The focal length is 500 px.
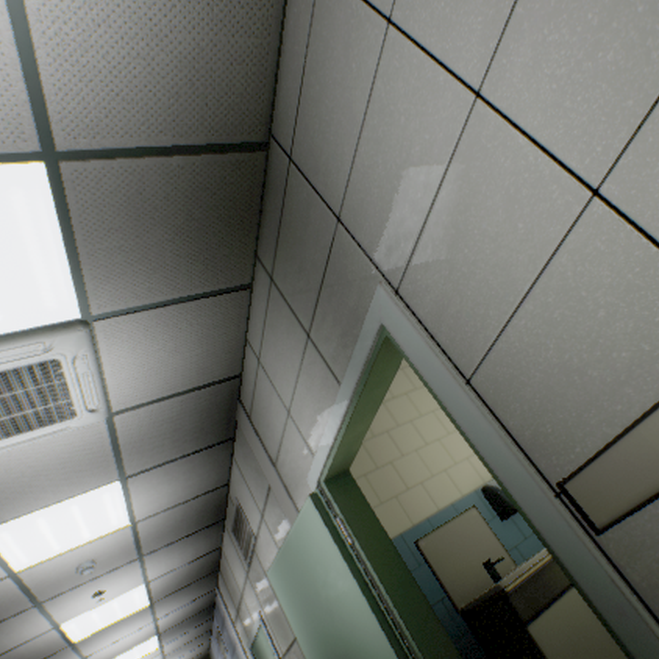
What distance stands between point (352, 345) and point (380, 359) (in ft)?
0.66

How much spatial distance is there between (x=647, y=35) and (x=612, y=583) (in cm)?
146

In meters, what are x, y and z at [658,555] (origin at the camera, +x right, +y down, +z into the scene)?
(0.92, 0.63, 1.28)

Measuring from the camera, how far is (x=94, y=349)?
314 centimetres

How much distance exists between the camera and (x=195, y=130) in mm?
2460

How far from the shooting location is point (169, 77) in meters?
2.24

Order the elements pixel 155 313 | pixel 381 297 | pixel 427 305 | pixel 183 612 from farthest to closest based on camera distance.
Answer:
pixel 183 612, pixel 155 313, pixel 381 297, pixel 427 305

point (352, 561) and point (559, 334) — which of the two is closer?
point (559, 334)

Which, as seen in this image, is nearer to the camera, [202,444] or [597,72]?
[597,72]

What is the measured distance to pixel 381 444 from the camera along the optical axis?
155 inches

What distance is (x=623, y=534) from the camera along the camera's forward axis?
1.36 meters

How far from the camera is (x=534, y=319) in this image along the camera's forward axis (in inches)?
57.7

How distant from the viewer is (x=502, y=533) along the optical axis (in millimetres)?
3610

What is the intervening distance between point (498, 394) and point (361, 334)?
31.6 inches

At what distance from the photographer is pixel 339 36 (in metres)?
1.98

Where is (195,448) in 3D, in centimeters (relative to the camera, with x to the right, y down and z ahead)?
(-119, 110, 467)

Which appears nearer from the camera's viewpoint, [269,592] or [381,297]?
[381,297]

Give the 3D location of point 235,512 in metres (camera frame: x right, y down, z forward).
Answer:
(-1.05, 2.10, 5.76)

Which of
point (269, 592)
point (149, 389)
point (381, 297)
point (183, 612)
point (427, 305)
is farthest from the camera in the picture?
point (183, 612)

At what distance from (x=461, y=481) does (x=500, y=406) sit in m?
2.41

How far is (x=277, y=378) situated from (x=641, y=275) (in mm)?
2647

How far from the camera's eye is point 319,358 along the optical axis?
2.85m

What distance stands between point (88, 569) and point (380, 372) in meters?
4.42
